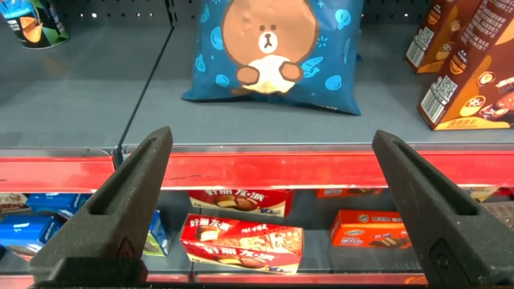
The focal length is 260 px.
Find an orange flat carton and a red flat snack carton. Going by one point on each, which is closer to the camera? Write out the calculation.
Orange flat carton: at (365, 229), depth ~ 60.5 cm
Red flat snack carton: at (240, 235), depth ~ 54.5 cm
Compare the depths: 54.5 < 60.5
Closer to the camera: red flat snack carton
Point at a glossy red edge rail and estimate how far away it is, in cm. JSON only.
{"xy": [265, 168], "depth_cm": 28.7}
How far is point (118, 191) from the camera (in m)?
0.086
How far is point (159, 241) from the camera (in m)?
0.582
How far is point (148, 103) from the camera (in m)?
0.330
